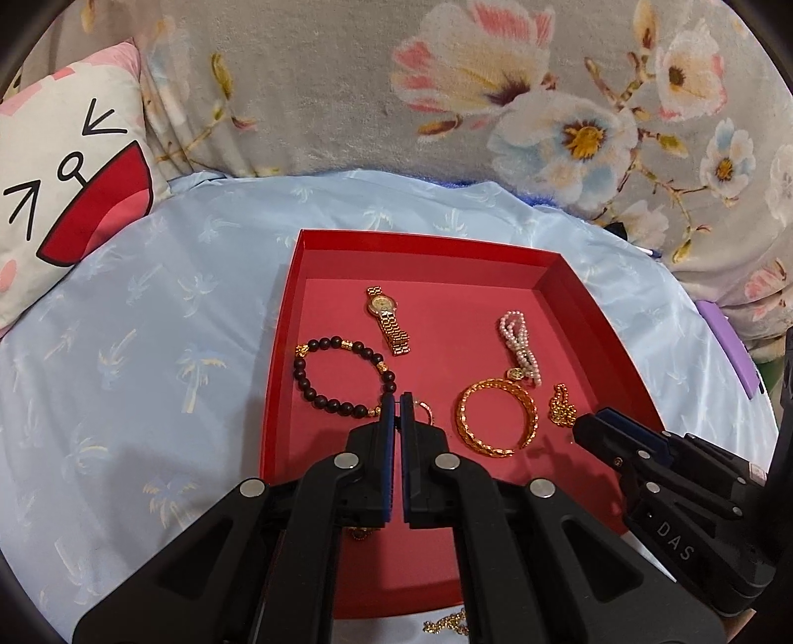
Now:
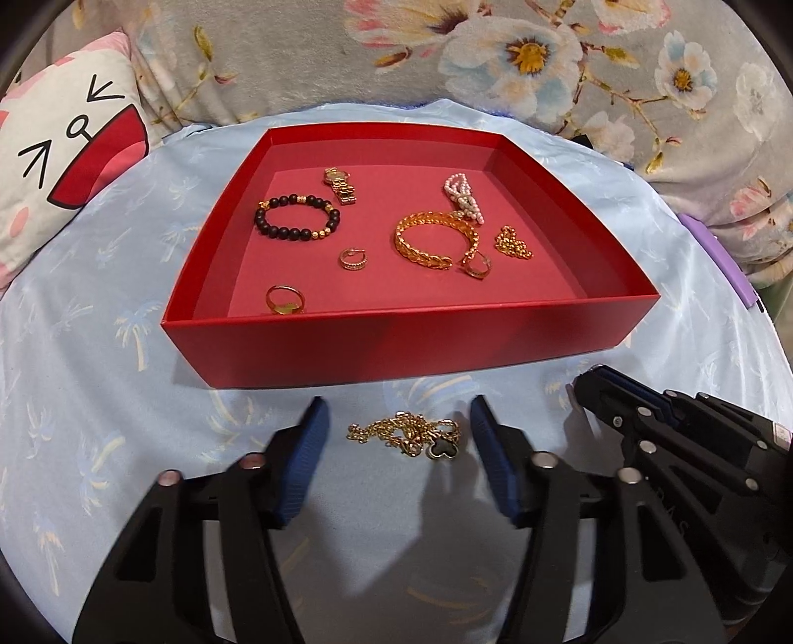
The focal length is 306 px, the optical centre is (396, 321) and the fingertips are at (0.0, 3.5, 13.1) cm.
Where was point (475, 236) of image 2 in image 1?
[532, 404]
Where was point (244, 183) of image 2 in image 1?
[287, 323]
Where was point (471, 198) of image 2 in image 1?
[529, 353]
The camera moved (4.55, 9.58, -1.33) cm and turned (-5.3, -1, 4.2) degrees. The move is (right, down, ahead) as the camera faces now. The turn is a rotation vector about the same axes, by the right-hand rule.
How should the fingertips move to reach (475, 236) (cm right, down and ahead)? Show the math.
Same point in image 1: (532, 404)
Lens distortion: too large to triangulate
Estimated depth ≈ 20.2 cm
Right of the camera ≈ 5.5 cm
Down from the camera ≈ -6.0 cm
From the fingertips = (right, down, depth) − fingertips = (5.5, -6.0, 20.2) − (0.0, 3.5, 13.1) = (5.5, -9.5, 7.1) cm
Would closing now pinch that exact spot? no
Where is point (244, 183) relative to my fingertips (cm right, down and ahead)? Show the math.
Same point in image 1: (287, 323)
Lens distortion: too large to triangulate
Estimated depth ≈ 17.6 cm
Right of the camera ≈ -10.5 cm
Down from the camera ≈ -9.5 cm
From the fingertips = (right, down, depth) − fingertips = (-10.5, -9.5, 17.6) − (0.0, 3.5, 13.1) = (-10.5, -13.0, 4.5) cm
Would closing now pinch that exact spot? no
